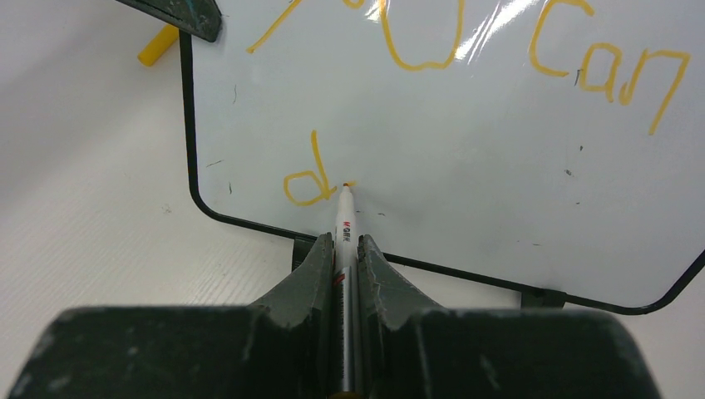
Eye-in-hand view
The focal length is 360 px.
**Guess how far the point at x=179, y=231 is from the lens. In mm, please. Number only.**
247

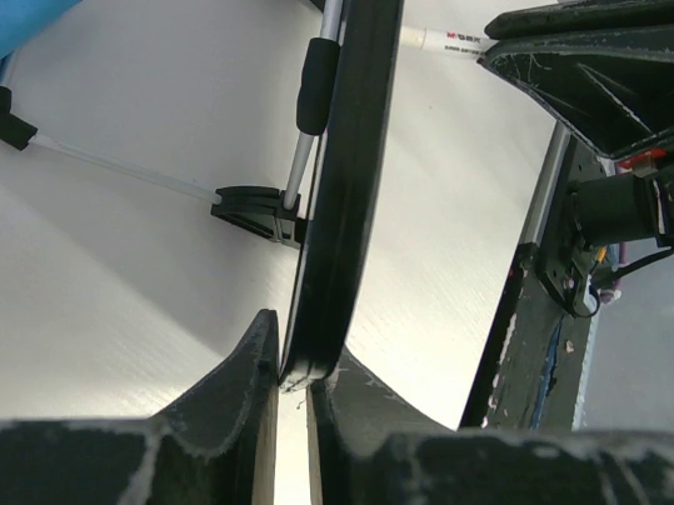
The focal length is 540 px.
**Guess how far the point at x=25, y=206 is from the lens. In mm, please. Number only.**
198

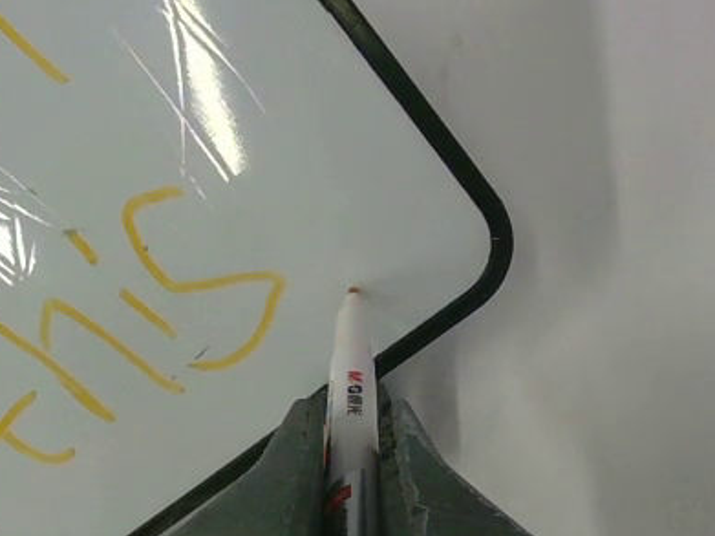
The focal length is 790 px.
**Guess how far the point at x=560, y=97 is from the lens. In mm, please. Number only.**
269

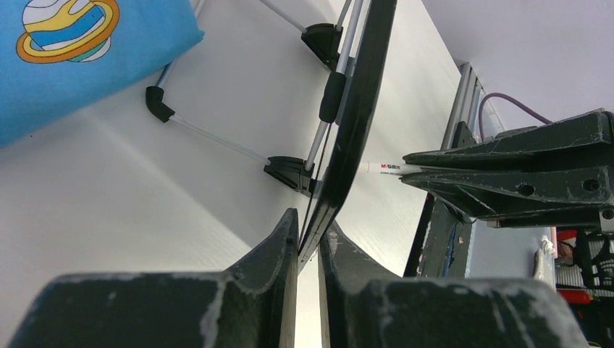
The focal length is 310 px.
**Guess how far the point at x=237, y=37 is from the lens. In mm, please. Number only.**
276

